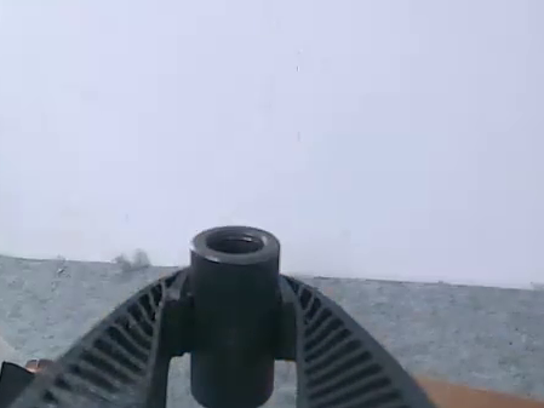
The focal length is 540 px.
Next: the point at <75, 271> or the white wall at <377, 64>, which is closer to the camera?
The white wall at <377, 64> sits closer.

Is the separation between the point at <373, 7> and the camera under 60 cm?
Yes

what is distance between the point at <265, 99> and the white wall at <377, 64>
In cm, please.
I'd say 10 cm.

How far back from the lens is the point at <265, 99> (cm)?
I'd say 44 cm.

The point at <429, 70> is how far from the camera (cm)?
Roughly 38 cm.

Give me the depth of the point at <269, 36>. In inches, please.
Roughly 17 in.

